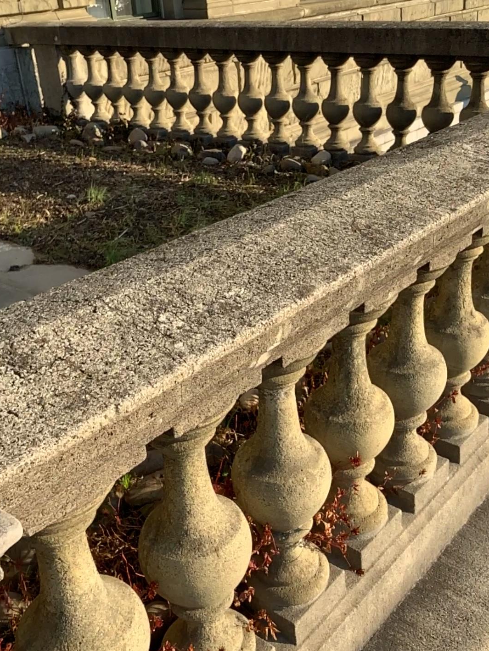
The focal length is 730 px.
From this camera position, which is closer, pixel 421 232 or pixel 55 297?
pixel 55 297

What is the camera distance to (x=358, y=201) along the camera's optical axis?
1.33 metres

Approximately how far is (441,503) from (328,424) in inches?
22.8

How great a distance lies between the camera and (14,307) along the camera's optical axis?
1.02m

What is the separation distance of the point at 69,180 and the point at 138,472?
3.43m

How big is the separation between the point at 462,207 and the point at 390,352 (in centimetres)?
52

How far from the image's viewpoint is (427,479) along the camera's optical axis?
191 cm

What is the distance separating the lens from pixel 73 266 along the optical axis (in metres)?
3.34

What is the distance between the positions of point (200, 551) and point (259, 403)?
0.99 feet

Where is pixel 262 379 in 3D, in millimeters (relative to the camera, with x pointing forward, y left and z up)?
(1345, -33, -100)

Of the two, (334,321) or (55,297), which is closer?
(55,297)

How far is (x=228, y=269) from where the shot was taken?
1.11m

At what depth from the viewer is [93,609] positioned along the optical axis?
1093mm

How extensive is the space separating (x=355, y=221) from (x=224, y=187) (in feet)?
9.87

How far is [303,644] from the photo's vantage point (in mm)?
1553

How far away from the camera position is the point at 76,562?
107cm

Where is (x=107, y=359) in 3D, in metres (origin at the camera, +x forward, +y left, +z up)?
(0.90, 0.17, -0.04)

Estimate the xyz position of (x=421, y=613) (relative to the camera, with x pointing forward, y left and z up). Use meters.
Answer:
(1.80, -0.44, -0.72)

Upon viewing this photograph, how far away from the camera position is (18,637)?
43.5 inches

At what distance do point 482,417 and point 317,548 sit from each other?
0.77 m
